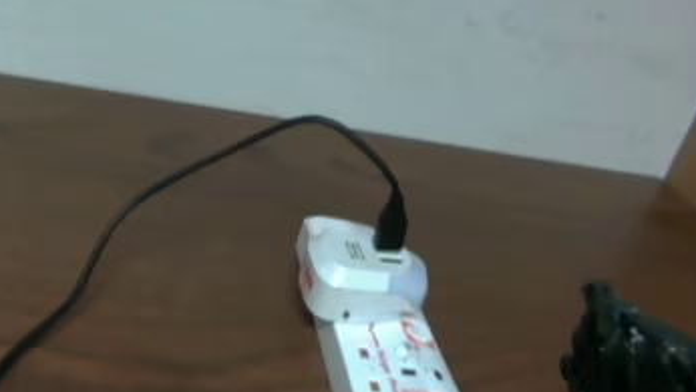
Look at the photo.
depth reading for the spot at (x=244, y=384): 14 inches
distant one of the spot at (x=184, y=9), the spot at (x=274, y=278): The spot at (x=184, y=9)
sensor-to-spot at (x=212, y=27) distance: 23 inches
